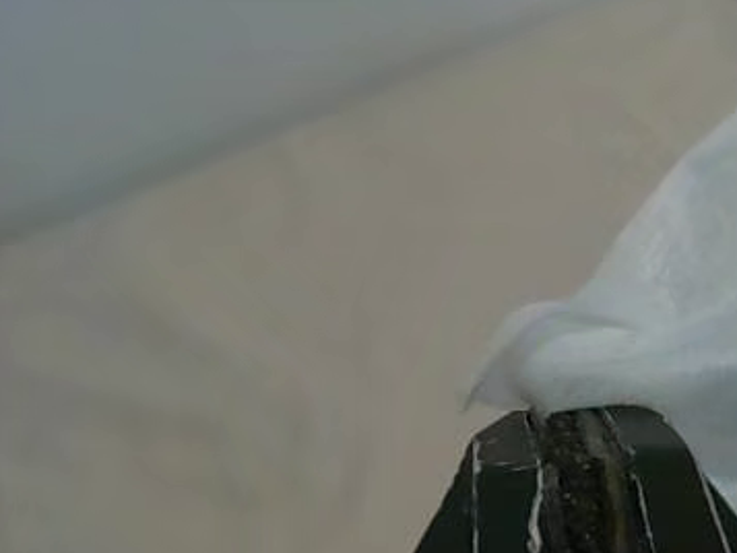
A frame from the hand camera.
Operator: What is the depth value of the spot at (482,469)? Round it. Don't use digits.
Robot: three inches
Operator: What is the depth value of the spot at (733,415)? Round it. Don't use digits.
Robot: four inches
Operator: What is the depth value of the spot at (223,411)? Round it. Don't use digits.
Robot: twenty-three inches
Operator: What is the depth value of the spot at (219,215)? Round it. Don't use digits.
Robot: thirty-two inches
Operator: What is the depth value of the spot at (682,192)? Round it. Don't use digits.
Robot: five inches
